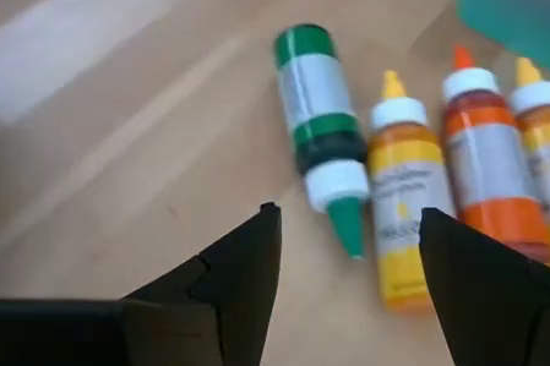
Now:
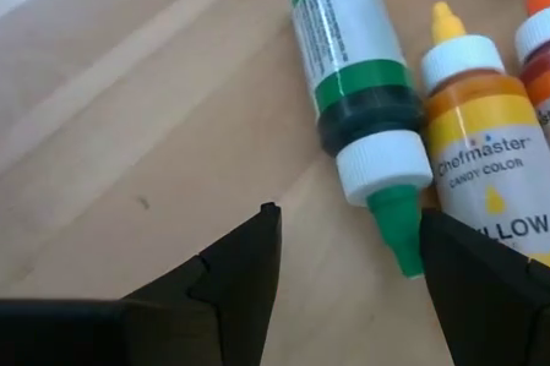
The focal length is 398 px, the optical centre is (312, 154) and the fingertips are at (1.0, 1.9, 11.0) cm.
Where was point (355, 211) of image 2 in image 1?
[322, 217]
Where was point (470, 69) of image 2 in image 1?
[400, 120]
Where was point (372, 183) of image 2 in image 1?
[329, 196]
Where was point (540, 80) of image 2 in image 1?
[451, 120]
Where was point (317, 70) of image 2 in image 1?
[292, 119]
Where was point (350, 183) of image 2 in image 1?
[315, 196]
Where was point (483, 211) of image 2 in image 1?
[395, 216]
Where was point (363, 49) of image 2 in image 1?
[324, 106]
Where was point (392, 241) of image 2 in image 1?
[343, 237]
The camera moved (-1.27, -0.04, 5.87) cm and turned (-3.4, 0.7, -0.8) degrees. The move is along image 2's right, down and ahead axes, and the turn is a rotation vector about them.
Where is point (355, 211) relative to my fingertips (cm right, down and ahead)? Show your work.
Match in image 1: (322, 217)
Lens distortion: small
With the camera's turn undone = (322, 217) rotated by (3.4, -0.7, 0.8) degrees = (316, 193)
Disparity in x = 316 - 355 = -39 px
Pixels from centre = 316 - 312 = 4 px
Depth = (focal length × move right - pixels from centre × move ahead) / disparity = (398 × (-1.27) - 4 × 5.87) / (-39) = (-505.46 - 23.48) / (-39) = -528.94 / (-39) = 13.6 cm
Right of the camera = (x - centre x) × depth / focal length = (355 - 312) × 13.6 / 398 = 1.5 cm
Down from the camera = (y - centre y) × depth / focal length = (211 - 154) × 13.6 / 398 = 1.9 cm
Offset = (right, down, depth) - fingertips = (1.5, 1.9, 13.6) - (1.0, 1.9, 11.0) = (0.5, 0.0, 2.6) cm
Between the fingers? no
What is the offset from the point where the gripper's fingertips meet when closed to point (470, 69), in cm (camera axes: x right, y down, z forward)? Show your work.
Match in image 1: (400, 120)
Lens distortion: small
With the camera's turn undone = (400, 120) rotated by (3.4, -0.7, 0.8) degrees = (396, 97)
Disparity in x = 396 - 470 = -74 px
Pixels from centre = 396 - 312 = 84 px
Depth = (focal length × move right - pixels from centre × move ahead) / disparity = (398 × (-1.27) - 84 × 5.87) / (-74) = (-505.46 - 493.08) / (-74) = -998.54 / (-74) = 13.5 cm
Right of the camera = (x - centre x) × depth / focal length = (470 - 312) × 13.5 / 398 = 5.4 cm
Down from the camera = (y - centre y) × depth / focal length = (69 - 154) × 13.5 / 398 = -2.9 cm
Offset = (right, down, depth) - fingertips = (5.4, -2.9, 13.5) - (1.0, 1.9, 11.0) = (4.4, -4.8, 2.5) cm
Between the fingers? no
